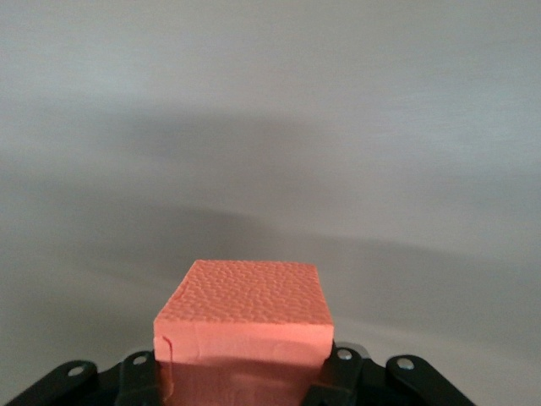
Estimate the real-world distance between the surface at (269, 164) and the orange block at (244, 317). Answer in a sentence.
The distance separating the surface at (269, 164) and the orange block at (244, 317) is roughly 15.3 centimetres.
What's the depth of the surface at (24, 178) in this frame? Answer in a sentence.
The camera depth at the surface at (24, 178) is 28.2 centimetres.
